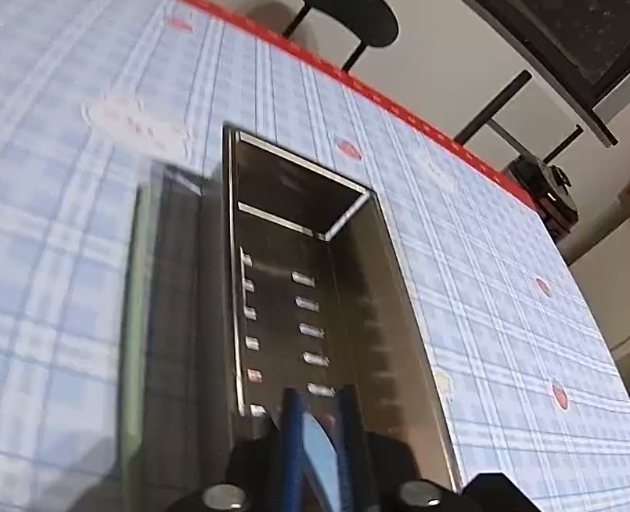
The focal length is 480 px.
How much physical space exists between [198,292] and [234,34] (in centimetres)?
31.3

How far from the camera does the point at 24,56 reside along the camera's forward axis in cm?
22.9

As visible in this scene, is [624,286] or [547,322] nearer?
[547,322]

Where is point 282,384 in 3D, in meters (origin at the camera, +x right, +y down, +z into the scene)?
(-0.014, 0.054, 0.199)

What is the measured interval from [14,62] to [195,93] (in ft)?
0.41

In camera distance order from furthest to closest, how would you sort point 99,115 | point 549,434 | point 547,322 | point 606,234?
point 606,234 → point 547,322 → point 549,434 → point 99,115

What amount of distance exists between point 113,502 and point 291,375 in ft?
0.32

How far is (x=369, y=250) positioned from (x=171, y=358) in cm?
12.0

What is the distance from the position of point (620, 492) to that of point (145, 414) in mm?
393

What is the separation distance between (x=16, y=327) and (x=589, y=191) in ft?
6.60

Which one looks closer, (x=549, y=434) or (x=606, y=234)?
(x=549, y=434)

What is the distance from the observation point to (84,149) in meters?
0.22

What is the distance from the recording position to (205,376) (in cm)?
17.4

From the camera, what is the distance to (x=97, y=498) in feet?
0.41

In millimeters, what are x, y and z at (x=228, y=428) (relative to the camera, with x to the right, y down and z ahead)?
(-25, 49, 130)

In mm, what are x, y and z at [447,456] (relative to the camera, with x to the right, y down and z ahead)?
(51, 77, 170)

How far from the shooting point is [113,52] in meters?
0.28

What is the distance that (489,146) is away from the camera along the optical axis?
4.976 feet

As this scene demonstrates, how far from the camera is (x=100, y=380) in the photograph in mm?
152

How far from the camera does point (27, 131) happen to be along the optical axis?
0.20 meters

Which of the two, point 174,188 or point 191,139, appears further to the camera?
point 191,139

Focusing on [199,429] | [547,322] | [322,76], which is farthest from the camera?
[322,76]

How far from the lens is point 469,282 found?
1.220 ft
